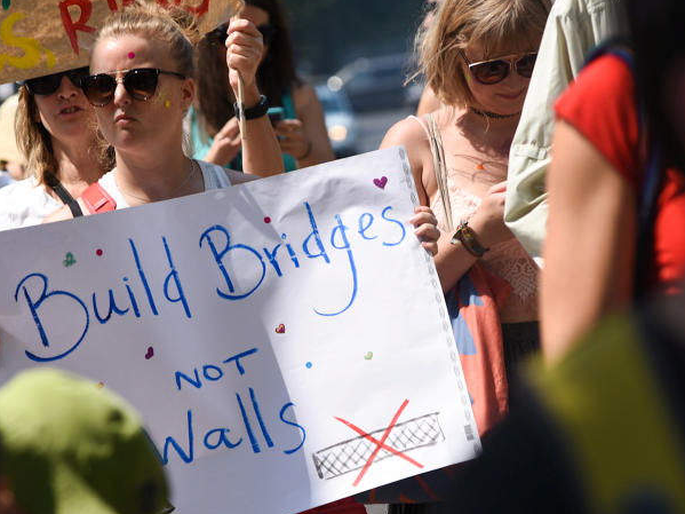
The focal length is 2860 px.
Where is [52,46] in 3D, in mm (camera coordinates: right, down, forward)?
(-775, -562, 7624)

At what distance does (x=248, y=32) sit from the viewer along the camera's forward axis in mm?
7509

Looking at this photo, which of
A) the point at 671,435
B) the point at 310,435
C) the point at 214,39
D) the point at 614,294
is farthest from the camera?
the point at 214,39

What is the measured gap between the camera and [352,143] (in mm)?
50427

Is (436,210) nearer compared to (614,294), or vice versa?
(614,294)

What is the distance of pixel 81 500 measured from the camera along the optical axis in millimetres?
4183

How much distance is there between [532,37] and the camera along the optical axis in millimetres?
7465

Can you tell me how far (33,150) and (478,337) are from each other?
1.89 metres

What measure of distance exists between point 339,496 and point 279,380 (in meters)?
0.34

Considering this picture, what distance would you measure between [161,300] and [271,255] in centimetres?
30

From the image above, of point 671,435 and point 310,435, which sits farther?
point 310,435

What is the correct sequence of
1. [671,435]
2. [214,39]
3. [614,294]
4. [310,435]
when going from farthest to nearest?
[214,39] → [310,435] → [614,294] → [671,435]

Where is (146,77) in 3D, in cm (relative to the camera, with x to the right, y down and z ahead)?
(-47, -43, 686)

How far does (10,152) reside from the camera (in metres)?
12.8

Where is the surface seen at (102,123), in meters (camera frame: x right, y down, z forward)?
(-0.58, -0.32, 6.93)

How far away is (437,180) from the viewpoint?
25.4ft

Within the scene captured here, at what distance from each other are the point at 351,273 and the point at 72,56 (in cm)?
118

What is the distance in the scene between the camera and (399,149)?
281 inches

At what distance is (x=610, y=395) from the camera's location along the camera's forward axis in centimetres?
233

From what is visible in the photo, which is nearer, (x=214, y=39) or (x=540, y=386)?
(x=540, y=386)

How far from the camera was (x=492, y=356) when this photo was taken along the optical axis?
716 centimetres

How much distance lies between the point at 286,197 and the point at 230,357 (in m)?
0.47

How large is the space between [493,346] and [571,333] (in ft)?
10.9
